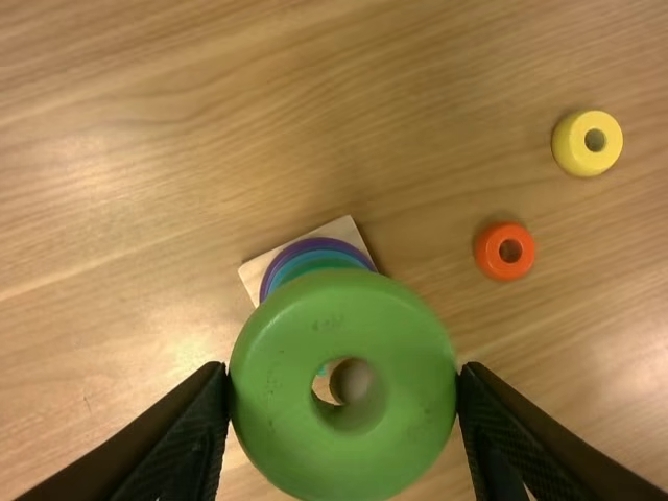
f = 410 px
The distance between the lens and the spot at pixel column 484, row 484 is 79 millimetres.
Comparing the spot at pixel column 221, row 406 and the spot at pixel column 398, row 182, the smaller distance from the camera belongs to the spot at pixel column 221, row 406.
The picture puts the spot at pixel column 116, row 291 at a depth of 277 millimetres.
